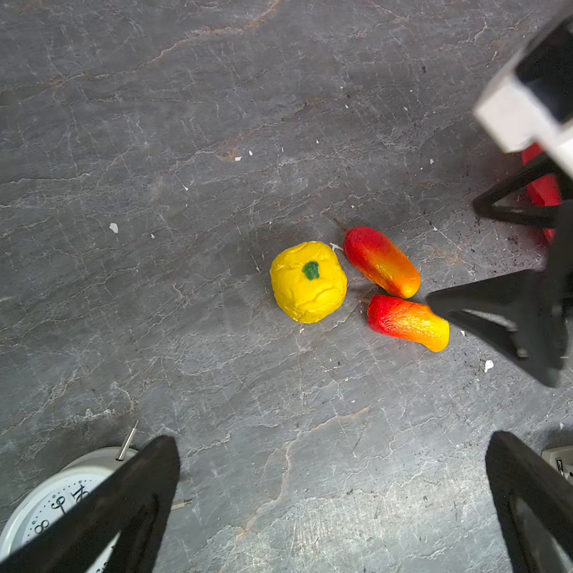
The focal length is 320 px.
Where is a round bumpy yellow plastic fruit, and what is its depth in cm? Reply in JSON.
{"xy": [307, 275], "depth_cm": 24.9}
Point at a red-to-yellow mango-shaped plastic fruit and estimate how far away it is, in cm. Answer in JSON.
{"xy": [403, 319], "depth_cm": 28.8}
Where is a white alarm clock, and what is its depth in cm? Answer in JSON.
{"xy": [68, 486], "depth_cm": 21.0}
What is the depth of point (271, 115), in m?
0.348
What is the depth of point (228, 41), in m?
0.359
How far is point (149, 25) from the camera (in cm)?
34.6
